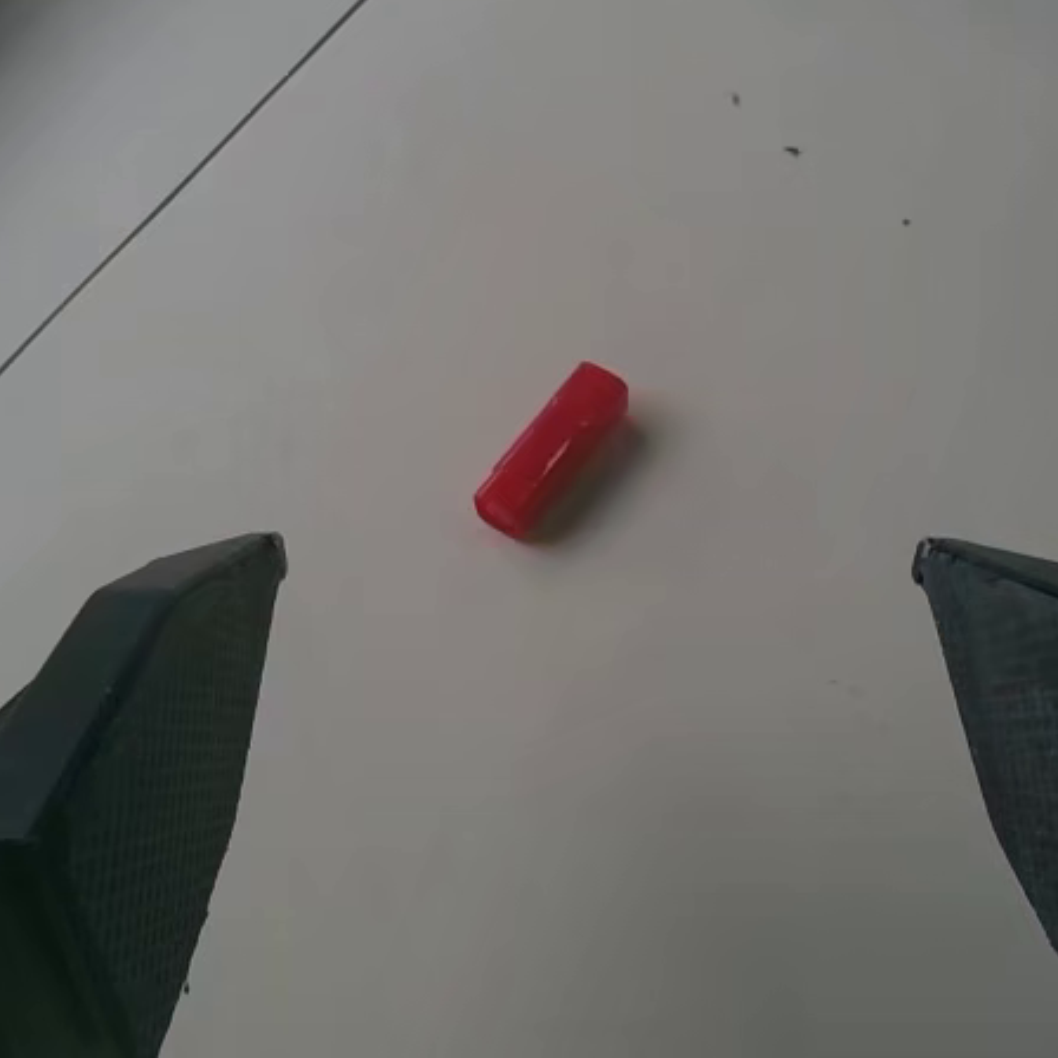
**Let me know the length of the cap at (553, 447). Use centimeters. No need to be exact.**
3 centimeters

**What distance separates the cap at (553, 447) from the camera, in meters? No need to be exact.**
0.15 meters

